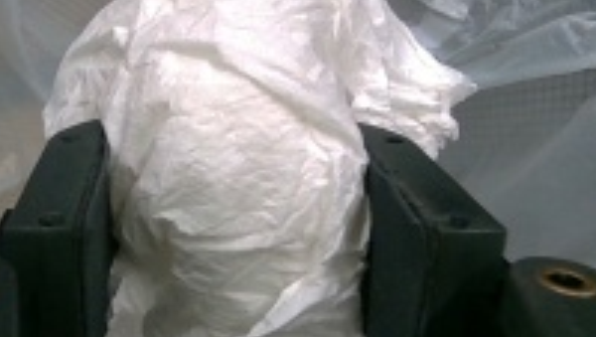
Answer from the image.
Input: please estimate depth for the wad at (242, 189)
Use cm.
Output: Around 8.8 centimetres.
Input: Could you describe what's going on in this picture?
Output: A gripper's two dark jaws are on either side of a crumpled white bundle that fills the middle of the view. Behind it there's some translucent plastic sheeting and a greyish surface with a faint grid pattern.
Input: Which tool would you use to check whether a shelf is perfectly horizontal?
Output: A spirit level
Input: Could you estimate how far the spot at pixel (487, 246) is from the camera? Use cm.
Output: Around 7.9 centimetres.
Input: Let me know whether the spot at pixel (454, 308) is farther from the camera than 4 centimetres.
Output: Yes.
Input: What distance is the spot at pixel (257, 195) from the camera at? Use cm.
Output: I'd estimate 8.8 centimetres.
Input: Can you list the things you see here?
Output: Wrinkled white bundle, two dark gripper jaws, translucent plastic sheeting, gridded surface
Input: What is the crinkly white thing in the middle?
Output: It's a bunched-up bundle of thin, wrinkled white material, perhaps a plastic bag or tissue paper.
